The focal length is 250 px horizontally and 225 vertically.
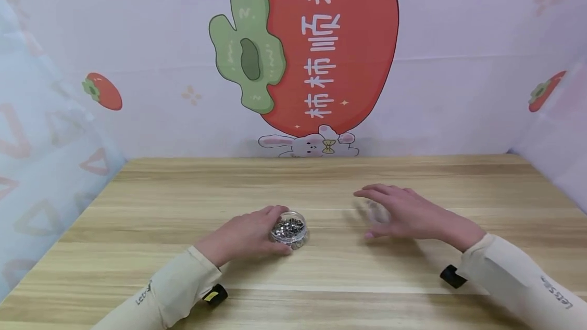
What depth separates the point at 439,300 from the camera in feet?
1.162

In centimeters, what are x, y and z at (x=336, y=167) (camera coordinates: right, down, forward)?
(10.6, 0.6, 60.2)

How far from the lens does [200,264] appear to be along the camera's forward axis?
312 mm

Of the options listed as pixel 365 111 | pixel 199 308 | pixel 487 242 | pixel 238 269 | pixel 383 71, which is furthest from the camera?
pixel 365 111

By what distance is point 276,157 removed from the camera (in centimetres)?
64.2

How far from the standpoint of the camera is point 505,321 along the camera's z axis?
328 mm

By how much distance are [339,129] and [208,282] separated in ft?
1.359

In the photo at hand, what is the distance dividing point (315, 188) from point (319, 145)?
0.120 m

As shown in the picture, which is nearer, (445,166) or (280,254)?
(280,254)

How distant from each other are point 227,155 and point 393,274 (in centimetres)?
46.2

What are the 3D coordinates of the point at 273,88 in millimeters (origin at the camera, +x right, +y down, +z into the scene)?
(-41, -173, 496)

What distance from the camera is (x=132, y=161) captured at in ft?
2.066

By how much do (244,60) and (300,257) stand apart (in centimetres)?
41.5

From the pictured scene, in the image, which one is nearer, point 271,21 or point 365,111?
point 271,21

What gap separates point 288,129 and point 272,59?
0.170 m

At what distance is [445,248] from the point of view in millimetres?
413

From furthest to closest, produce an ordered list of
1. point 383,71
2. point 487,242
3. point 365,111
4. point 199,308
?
point 365,111 > point 383,71 > point 199,308 > point 487,242

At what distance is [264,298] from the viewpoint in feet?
1.216

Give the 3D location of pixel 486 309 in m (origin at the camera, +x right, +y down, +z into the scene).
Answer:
(0.273, 0.228, 0.341)

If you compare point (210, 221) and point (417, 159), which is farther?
point (417, 159)

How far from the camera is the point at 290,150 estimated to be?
2.009ft

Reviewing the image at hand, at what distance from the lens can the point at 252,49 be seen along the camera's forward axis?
1.466 ft

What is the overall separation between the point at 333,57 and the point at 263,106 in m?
0.174
